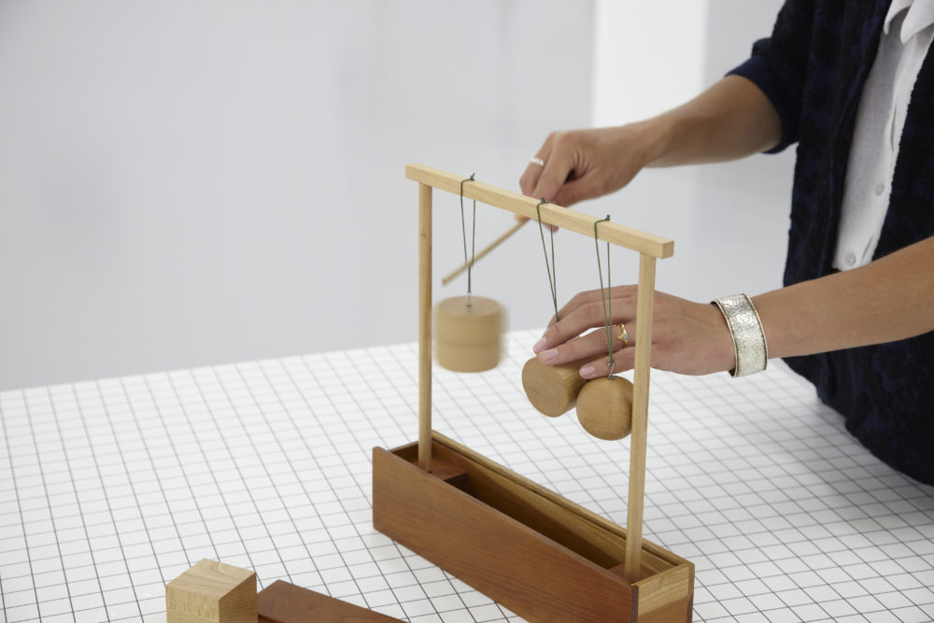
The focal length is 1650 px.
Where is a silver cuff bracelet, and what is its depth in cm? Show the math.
Pixel: (744, 333)
Endpoints: (733, 294), (756, 372)
Size in pixels = √((756 - 733)² + (372 - 294)²) = 81 px
True size ≈ 6.5 cm
Depth = focal length × true size / size in pixels = 1650 × 6.5 / 81 = 132.4 cm
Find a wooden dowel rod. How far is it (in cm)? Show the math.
Pixel: (639, 416)
Endpoints: (633, 581), (647, 256)
Size in pixels = √((647 - 633)² + (581 - 256)²) = 325 px
True size ≈ 25.0 cm
Depth = focal length × true size / size in pixels = 1650 × 25.0 / 325 = 126.9 cm
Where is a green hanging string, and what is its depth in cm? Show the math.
Pixel: (604, 298)
Endpoints: (601, 219), (612, 375)
Size in pixels = √((612 - 601)² + (375 - 219)²) = 156 px
True size ≈ 12.4 cm
Depth = focal length × true size / size in pixels = 1650 × 12.4 / 156 = 131.2 cm
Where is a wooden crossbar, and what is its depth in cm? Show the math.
Pixel: (547, 211)
Endpoints: (405, 168), (672, 252)
Size in pixels = √((672 - 405)² + (252 - 168)²) = 280 px
True size ≈ 21.8 cm
Depth = focal length × true size / size in pixels = 1650 × 21.8 / 280 = 128.5 cm
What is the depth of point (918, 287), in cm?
135.6
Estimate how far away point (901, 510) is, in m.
1.544
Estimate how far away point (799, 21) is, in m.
1.783
